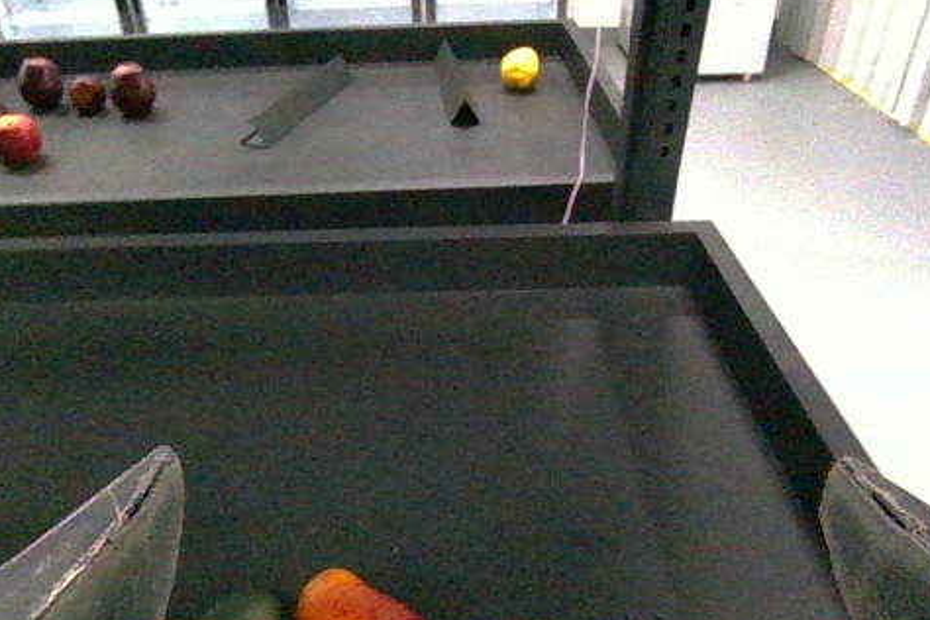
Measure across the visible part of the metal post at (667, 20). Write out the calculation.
True size ≈ 6.9 cm
Endpoints: (634, 14), (706, 28)
Size in the image = √((706 − 634)² + (28 − 14)²) = 73 px
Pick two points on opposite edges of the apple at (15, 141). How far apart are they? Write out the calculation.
True size ≈ 7.9 cm
Endpoints: (15, 114), (15, 165)
Size in the image = 165 − 114 = 51 px
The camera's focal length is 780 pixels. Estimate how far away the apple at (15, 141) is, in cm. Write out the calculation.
Distance from the camera = focal length × true size ÷ size in the image = 780 × 7.9 ÷ 51 = 120.8 cm
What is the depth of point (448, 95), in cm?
133.2
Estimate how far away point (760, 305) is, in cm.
72.4
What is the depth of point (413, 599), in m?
0.54
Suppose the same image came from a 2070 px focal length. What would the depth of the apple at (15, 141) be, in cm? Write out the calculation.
Distance from the camera = focal length × true size ÷ size in the image = 2070 × 7.9 ÷ 51 = 320.6 cm
